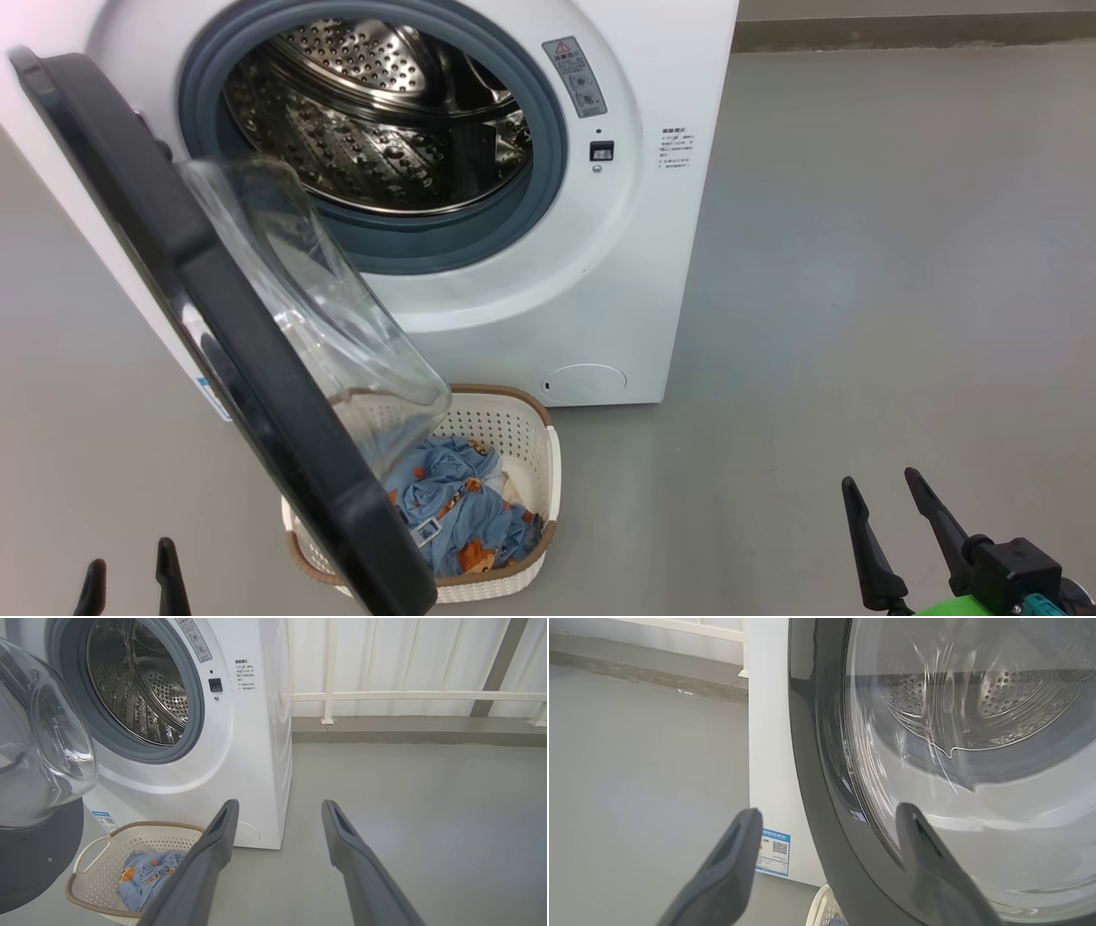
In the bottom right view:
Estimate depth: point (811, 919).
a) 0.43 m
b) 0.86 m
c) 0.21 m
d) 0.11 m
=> a
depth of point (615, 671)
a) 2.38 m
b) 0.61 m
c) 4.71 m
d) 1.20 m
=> d
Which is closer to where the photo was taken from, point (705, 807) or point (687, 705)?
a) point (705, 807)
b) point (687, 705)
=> a
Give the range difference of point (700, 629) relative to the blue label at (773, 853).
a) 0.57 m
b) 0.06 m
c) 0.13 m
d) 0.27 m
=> a
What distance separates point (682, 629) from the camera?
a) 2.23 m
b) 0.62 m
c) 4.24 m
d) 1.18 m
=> d
